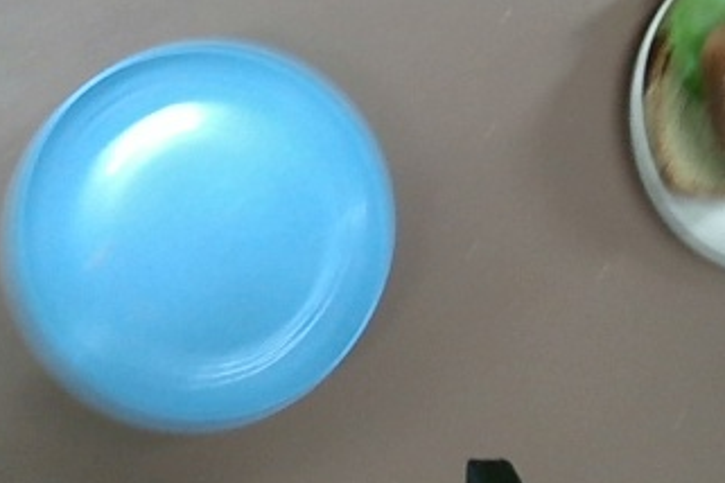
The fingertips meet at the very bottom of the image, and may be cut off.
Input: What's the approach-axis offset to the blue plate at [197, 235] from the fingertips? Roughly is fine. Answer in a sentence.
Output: Along the tool axis, the blue plate at [197, 235] sits beyond the tool tip by 306 millimetres.
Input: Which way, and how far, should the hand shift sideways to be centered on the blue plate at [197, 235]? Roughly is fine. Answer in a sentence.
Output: Measured left/right from the fingertips, the blue plate at [197, 235] sits 27 millimetres to the left.
